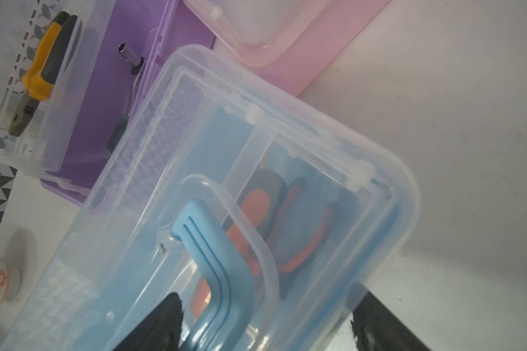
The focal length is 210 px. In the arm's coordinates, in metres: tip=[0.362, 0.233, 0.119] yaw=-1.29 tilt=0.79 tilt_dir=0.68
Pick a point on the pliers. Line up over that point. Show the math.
Pliers: at (38, 79)
Spot straight below the gripper: (293, 270)
Offset right in the image ≈ -0.287 m
Offset up in the image ≈ 0.203 m
Image right, in the arm's axes = (cos(yaw), sin(yaw)) = (cos(-1.29), sin(-1.29)) = (0.277, -0.961)
Image up, in the arm's axes = (-sin(yaw), cos(yaw)) = (0.961, 0.277)
Move = offset right · image right + offset up · image up = -0.287 · (0.277, -0.961) + 0.203 · (0.961, 0.277) = (0.116, 0.332) m
Target = tip + move = (0.362, 0.233) + (0.116, 0.332) = (0.478, 0.565) m
Length of the move = √(0.116² + 0.332²) = 0.352 m
Already lined up (within 0.02 m)? 0.352 ≥ 0.02, so no
